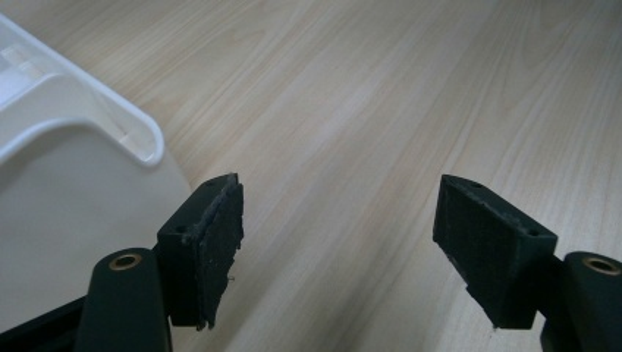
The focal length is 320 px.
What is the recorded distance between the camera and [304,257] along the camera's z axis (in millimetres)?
151

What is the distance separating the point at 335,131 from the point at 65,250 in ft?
0.441

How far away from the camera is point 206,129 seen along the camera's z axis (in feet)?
0.628

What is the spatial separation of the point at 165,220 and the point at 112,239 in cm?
2.1

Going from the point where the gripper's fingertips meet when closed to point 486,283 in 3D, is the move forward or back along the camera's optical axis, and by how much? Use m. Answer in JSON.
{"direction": "back", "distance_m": 0.036}

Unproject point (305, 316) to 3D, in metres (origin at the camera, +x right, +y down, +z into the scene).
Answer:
(-0.002, 0.061, 0.139)

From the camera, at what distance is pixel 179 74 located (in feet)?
0.709

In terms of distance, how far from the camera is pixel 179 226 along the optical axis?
6.9 centimetres

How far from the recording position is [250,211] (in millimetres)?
165

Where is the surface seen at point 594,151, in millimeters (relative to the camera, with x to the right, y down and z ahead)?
(150, -13, 167)

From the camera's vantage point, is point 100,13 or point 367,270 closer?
point 367,270

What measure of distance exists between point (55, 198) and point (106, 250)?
0.037m

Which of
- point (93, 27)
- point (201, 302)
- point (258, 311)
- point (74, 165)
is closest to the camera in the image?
point (201, 302)

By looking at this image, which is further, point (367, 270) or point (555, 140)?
point (555, 140)

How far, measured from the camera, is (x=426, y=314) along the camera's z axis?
0.136 meters

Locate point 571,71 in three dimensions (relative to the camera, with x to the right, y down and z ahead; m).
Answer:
(0.160, -0.065, 0.194)

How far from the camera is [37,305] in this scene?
0.110 meters

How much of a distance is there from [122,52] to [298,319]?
0.223 meters

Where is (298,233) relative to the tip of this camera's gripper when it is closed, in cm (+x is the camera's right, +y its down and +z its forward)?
(-1.6, 2.1, 4.4)

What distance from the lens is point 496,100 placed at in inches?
7.36

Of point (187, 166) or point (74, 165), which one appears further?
point (187, 166)

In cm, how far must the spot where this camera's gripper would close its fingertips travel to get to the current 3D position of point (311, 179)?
5.8

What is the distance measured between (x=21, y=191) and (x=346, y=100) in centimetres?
15.6

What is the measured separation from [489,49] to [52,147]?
0.772ft

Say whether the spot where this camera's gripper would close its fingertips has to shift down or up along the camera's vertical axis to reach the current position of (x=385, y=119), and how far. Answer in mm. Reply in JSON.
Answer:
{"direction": "up", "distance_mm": 41}

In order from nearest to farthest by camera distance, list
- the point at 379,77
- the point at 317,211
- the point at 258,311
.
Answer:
the point at 258,311 < the point at 317,211 < the point at 379,77

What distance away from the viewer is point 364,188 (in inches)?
6.55
